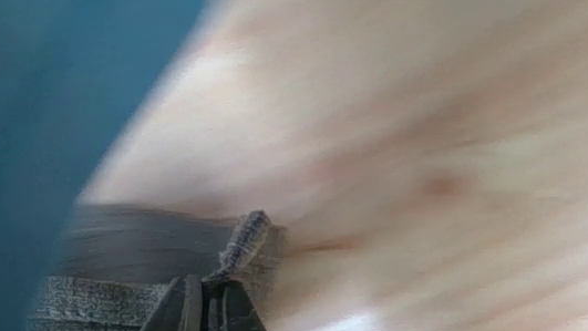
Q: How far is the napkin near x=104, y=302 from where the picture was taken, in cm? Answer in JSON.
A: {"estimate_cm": 21}
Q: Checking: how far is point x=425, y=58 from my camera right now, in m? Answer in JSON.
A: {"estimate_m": 0.18}
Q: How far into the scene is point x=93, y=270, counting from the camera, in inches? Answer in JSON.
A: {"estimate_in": 8}
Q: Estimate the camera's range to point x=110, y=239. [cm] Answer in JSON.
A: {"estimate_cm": 22}
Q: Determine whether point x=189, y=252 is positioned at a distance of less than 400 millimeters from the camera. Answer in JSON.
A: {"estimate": true}
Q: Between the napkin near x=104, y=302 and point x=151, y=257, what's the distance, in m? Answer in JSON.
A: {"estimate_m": 0.02}
